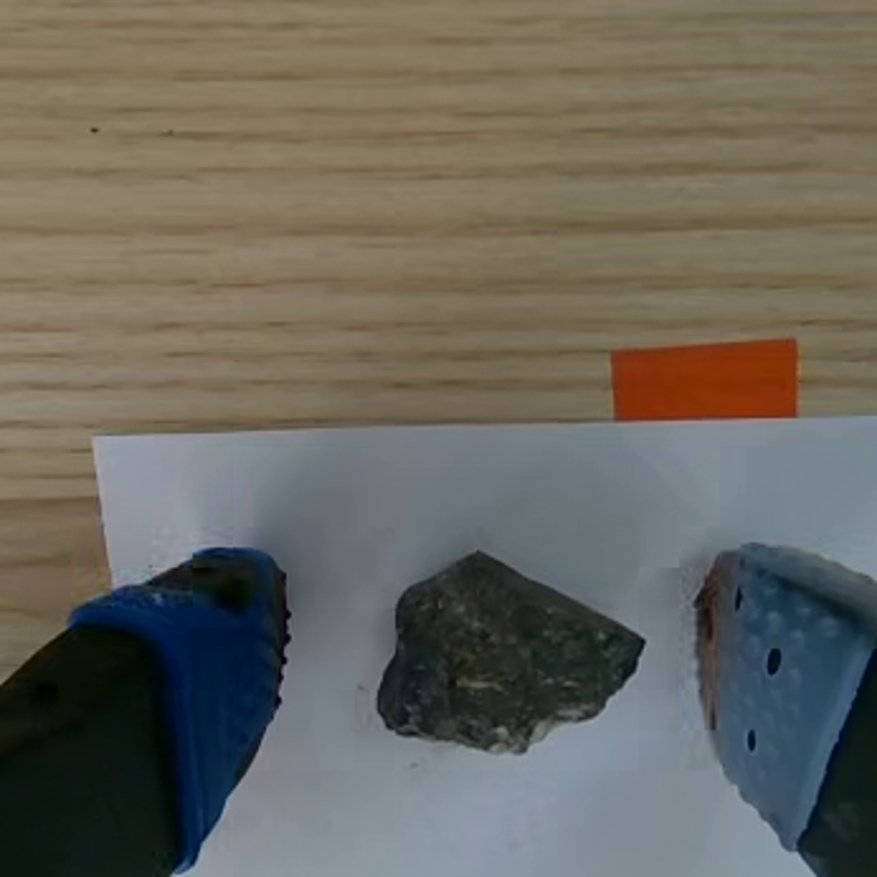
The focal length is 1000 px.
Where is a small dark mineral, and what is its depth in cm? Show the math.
Location: (500, 662)
Edge pixels: (395, 619), (586, 719)
Size in the image = sqrt((586 - 395)**2 + (719 - 619)**2) = 216 px
True size ~ 2.4 cm
Distance from the camera = focal length * true size / size in the image = 1000 * 2.4 / 216 = 11.1 cm
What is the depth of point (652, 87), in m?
0.100
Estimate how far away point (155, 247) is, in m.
0.106
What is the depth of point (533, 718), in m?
0.106
